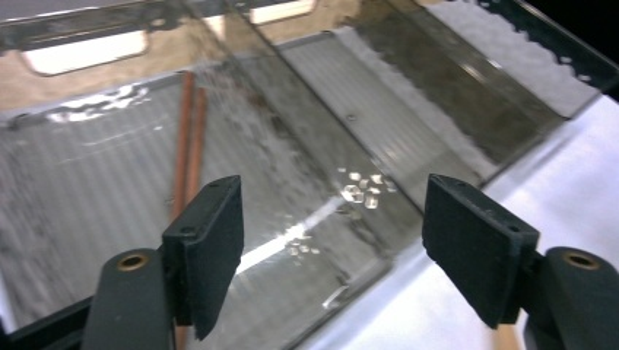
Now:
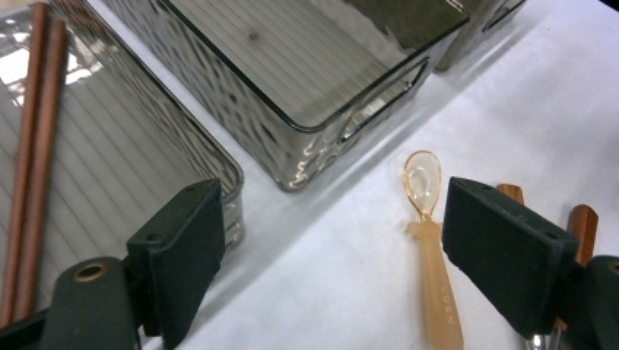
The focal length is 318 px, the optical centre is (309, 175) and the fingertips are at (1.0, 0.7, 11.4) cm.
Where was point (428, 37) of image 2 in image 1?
[503, 142]
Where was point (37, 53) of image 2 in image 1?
[184, 115]
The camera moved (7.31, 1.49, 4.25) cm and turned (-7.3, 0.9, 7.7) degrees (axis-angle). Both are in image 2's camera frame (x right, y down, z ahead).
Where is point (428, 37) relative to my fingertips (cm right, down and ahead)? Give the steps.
Same point in image 1: (503, 142)
Lens distortion: small
With the camera's turn undone = (503, 142) rotated by (7.3, -0.9, -7.7) degrees = (492, 75)
Shift in x = 492 − 428 = 64 px
Pixels from centre = 492 − 309 = 183 px
Depth = (focal length × move right − pixels from centre × move ahead) ÷ shift = (318 × 7.31 − 183 × 4.25) ÷ 64 = (2324.58 − 777.75) ÷ 64 = 1546.83 ÷ 64 = 24.2 cm
Right of the camera ≈ 9.1 cm
Down from the camera ≈ -10.6 cm
Offset = (right, down, depth) − fingertips = (9.1, -10.6, 24.2) − (1.0, 0.7, 11.4) = (8.1, -11.3, 12.8) cm
Would the fingertips close on that exact spot? no
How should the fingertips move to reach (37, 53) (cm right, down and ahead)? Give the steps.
Same point in image 1: (184, 115)
Lens distortion: small
With the camera's turn undone = (184, 115) rotated by (7.3, -0.9, -7.7) degrees = (164, 90)
Shift in x = 164 − 37 = 127 px
Pixels from centre = 164 − 309 = -145 px
Depth = (focal length × move right − pixels from centre × move ahead) ÷ shift = (318 × 7.31 − (-145) × 4.25) ÷ 127 = (2324.58 − (-616.25)) ÷ 127 = 2940.83 ÷ 127 = 23.2 cm
Right of the camera ≈ -20.1 cm
Down from the camera ≈ -9.0 cm
Offset = (right, down, depth) − fingertips = (-20.1, -9.0, 23.2) − (1.0, 0.7, 11.4) = (-21.1, -9.7, 11.8) cm
Would the fingertips close on that exact spot? no
